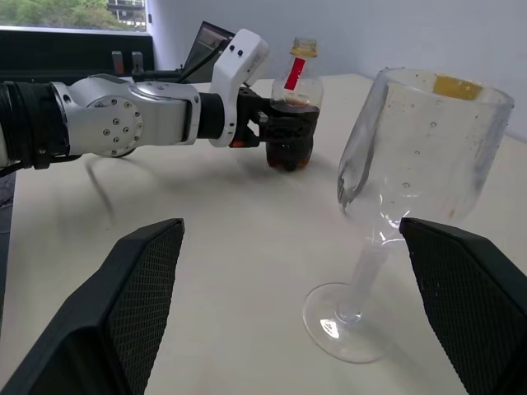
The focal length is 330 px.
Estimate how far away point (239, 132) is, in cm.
37.7
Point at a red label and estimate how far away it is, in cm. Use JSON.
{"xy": [299, 62], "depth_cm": 36.9}
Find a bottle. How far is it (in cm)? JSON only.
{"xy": [297, 95], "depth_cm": 38.1}
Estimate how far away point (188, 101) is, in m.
0.321
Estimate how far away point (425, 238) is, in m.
0.091
